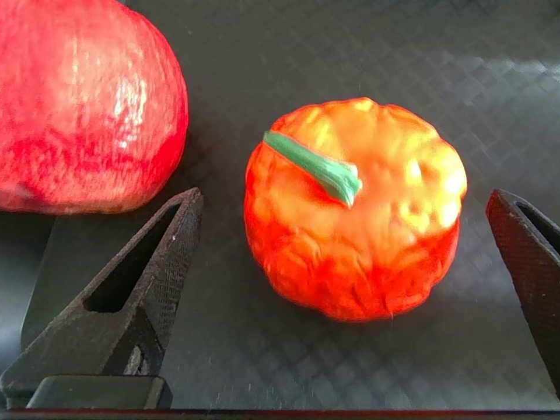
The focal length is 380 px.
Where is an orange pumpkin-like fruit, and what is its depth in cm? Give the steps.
Position in the image: (352, 210)
Endpoints: (244, 190), (459, 227)
Size in the image = √((459 − 244)² + (227 − 190)²) = 218 px
True size ≈ 6.7 cm
Distance = focal length × true size / size in the image = 380 × 6.7 / 218 = 11.7 cm
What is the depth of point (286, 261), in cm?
11.2
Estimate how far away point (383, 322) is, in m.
0.154
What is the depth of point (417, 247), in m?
0.106
